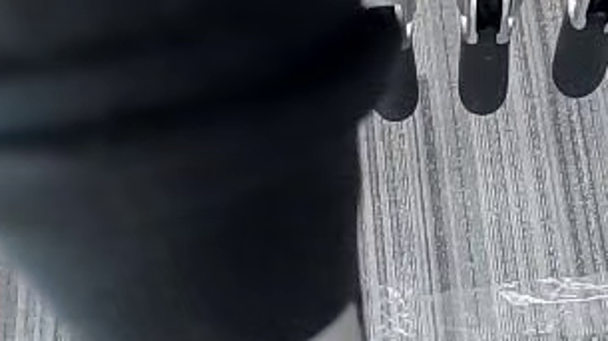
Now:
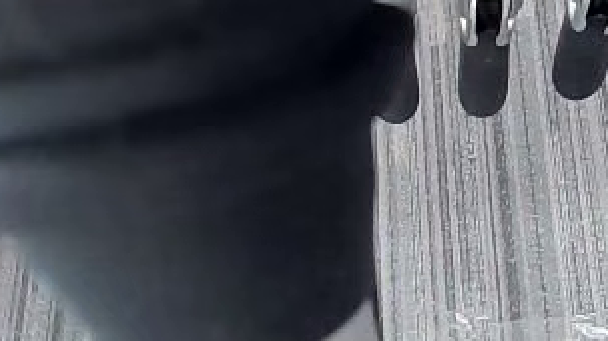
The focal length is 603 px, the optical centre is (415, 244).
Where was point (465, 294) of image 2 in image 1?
[396, 268]
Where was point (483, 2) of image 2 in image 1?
on the gripper
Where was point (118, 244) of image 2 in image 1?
on the gripper
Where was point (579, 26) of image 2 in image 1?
on the gripper
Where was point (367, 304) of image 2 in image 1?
on the gripper
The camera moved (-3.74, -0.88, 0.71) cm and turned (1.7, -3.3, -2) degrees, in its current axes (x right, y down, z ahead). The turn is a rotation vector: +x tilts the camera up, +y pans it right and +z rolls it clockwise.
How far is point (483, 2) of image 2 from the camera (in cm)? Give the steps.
Same point in image 1: it moves with the camera, so can't triangulate
Depth ~ 16.2 cm
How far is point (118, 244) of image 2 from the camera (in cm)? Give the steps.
Same point in image 1: it moves with the camera, so can't triangulate
Depth ~ 4.5 cm
